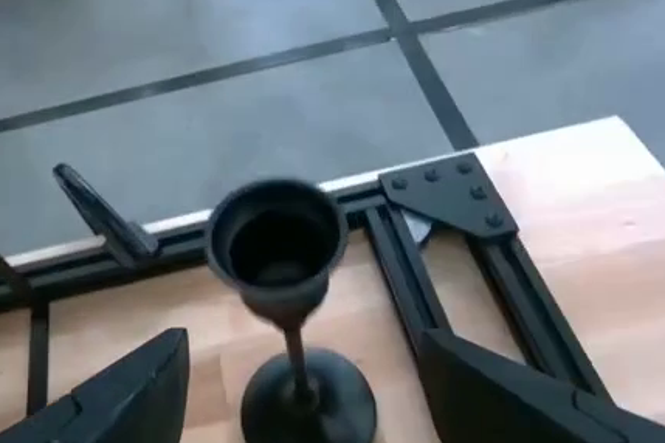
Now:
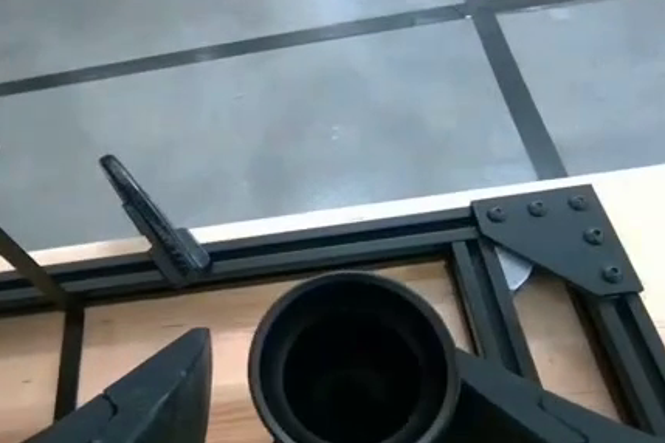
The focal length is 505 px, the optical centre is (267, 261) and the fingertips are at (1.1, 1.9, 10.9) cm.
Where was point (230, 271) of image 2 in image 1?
[177, 254]
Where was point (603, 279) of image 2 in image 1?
[487, 225]
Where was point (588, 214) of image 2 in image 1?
[472, 175]
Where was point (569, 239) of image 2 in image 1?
[458, 196]
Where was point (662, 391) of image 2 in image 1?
[544, 316]
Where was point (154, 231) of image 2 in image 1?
[107, 225]
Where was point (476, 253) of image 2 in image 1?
[386, 216]
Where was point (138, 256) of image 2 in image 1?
[95, 250]
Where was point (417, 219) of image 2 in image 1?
[335, 194]
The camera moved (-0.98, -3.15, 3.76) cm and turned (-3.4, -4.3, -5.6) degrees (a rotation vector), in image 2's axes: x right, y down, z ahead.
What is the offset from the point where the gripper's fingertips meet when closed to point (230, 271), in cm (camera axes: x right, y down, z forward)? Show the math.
In image 1: (177, 254)
Lens distortion: small
Corrected for the turn = (177, 254) rotated by (3.4, 4.3, 5.6) degrees = (218, 217)
Shift in y = 217 - 271 = -54 px
Pixels from centre = 217 - 261 = -44 px
Depth = (focal length * move down - pixels from centre * move ahead) / shift = (505 * (-3.15) - (-44) * 3.76) / (-54) = (-1590.75 - (-165.44)) / (-54) = -1425.31 / (-54) = 26.4 cm
Right of the camera = (x - centre x) * depth / focal length = (230 - 267) * 26.4 / 505 = -1.9 cm
Down from the camera = (y - centre y) * depth / focal length = (271 - 261) * 26.4 / 505 = 0.5 cm
Offset = (right, down, depth) - fingertips = (-1.9, 0.5, 26.4) - (1.1, 1.9, 10.9) = (-3.0, -1.4, 15.5) cm
Would the fingertips close on that exact spot? no
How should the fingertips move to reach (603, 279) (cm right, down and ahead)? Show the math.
In image 1: (487, 225)
Lens distortion: small
Corrected for the turn = (487, 225) rotated by (3.4, 4.3, 5.6) degrees = (539, 217)
Shift in x = 539 - 603 = -64 px
Pixels from centre = 539 - 267 = 272 px
Depth = (focal length * move right - pixels from centre * move ahead) / shift = (505 * (-0.98) - 272 * 3.76) / (-64) = (-494.9 - 1022.72) / (-64) = -1517.62 / (-64) = 23.7 cm
Right of the camera ~ 15.9 cm
Down from the camera ~ 0.9 cm
Offset = (right, down, depth) - fingertips = (15.9, 0.9, 23.7) - (1.1, 1.9, 10.9) = (14.8, -1.0, 12.8) cm
Would the fingertips close on that exact spot? no
